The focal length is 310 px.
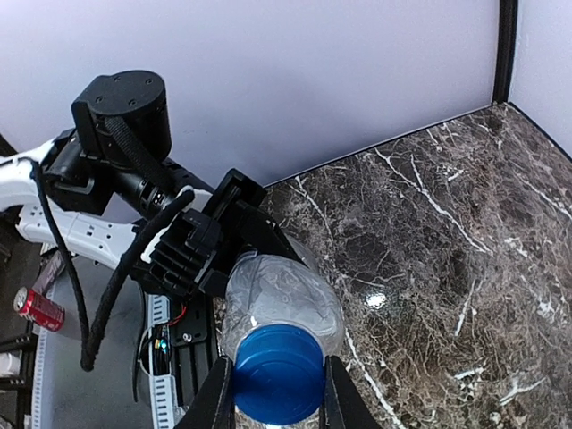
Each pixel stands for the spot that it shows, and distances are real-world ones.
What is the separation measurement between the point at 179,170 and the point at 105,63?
0.303m

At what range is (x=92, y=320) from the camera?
0.518 metres

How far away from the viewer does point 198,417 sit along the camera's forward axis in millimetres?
59

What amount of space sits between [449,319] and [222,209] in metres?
0.323

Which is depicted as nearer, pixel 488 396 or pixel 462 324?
pixel 488 396

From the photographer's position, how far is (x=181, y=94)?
453 mm

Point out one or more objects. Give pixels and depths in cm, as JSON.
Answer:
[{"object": "red can", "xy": [37, 309], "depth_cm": 47.4}]

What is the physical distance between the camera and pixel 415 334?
345 mm

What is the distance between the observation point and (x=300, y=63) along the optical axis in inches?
17.92

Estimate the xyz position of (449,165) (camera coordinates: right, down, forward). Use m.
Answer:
(0.302, -0.087, 0.476)

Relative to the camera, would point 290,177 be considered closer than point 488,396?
No

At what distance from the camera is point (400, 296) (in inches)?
15.04

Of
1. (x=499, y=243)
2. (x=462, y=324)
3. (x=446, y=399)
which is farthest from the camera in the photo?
(x=499, y=243)

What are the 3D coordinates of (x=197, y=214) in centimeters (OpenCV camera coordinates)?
(-3.9, -0.1, 14.6)

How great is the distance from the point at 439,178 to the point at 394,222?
12.2 centimetres

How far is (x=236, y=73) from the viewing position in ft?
1.469

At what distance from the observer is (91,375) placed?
1.456ft

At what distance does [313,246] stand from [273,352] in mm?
395
